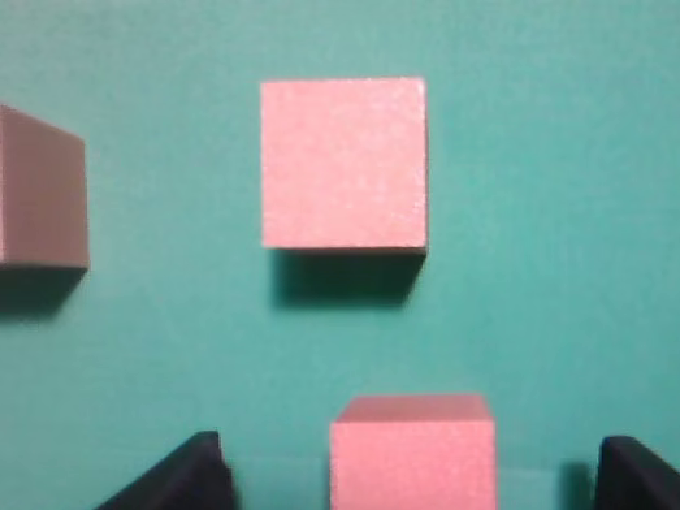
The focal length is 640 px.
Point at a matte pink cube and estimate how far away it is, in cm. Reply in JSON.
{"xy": [412, 489], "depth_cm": 11.6}
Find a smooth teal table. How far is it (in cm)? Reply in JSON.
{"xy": [620, 195], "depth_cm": 14.3}
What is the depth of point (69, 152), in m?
0.141
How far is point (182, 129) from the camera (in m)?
0.148
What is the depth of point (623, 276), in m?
0.144
